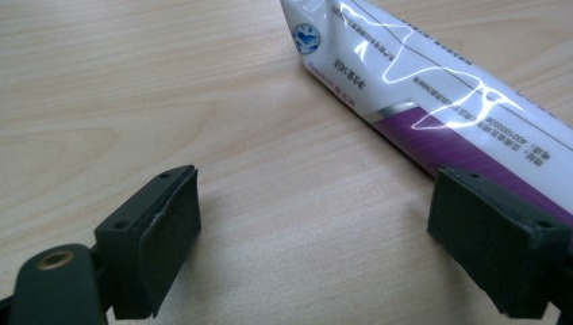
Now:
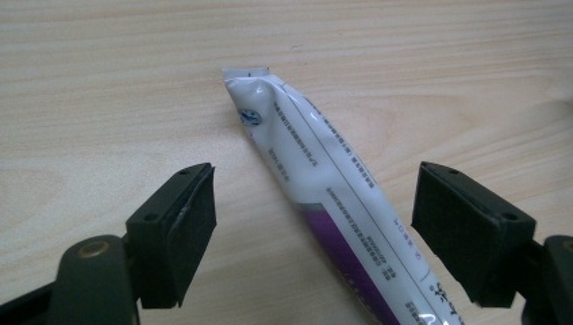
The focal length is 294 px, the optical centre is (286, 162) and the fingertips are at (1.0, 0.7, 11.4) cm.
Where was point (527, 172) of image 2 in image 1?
out of view
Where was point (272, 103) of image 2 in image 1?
[330, 8]
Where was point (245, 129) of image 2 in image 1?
[304, 62]
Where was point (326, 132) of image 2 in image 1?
[396, 23]
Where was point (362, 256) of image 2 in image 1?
[487, 144]
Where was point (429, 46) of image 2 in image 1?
out of view
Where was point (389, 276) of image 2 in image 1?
[540, 159]
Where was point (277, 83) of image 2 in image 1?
out of view
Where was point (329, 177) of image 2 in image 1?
[412, 66]
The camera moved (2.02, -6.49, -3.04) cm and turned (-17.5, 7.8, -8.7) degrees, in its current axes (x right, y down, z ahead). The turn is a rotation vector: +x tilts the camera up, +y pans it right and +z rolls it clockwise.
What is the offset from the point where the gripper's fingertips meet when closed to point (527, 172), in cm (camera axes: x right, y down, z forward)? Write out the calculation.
Match in image 1: out of view, so can't triangulate
Estimated depth ≈ 17.7 cm
Right of the camera ≈ 14.7 cm
Down from the camera ≈ 0.6 cm
Offset = (right, down, depth) − fingertips = (14.7, 0.6, 17.7) − (1.0, 0.7, 11.4) = (13.7, -0.1, 6.3) cm
Between the fingers? no
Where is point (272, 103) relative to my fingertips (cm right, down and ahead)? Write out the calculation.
Match in image 1: (330, 8)
Lens distortion: small
Without the rotation = (330, 8) rotated by (17.5, -7.8, 8.7) degrees = (331, -120)
Disparity in y = -120 − 103 = -223 px
Pixels from centre = -120 − 162 = -282 px
Depth = (focal length × move down − pixels from centre × move ahead) ÷ disparity = (294 × (-6.49) − (-282) × (-3.04)) ÷ (-223) = (-1908.06 − 857.28) ÷ (-223) = -2765.34 ÷ (-223) = 12.4 cm
Right of the camera = (x − centre x) × depth ÷ focal length = (272 − 286) × 12.4 ÷ 294 = -0.6 cm
Down from the camera = (y − centre y) × depth ÷ focal length = (103 − 162) × 12.4 ÷ 294 = -2.5 cm
Offset = (right, down, depth) − fingertips = (-0.6, -2.5, 12.4) − (1.0, 0.7, 11.4) = (-1.6, -3.2, 1.0) cm
Between the fingers? no
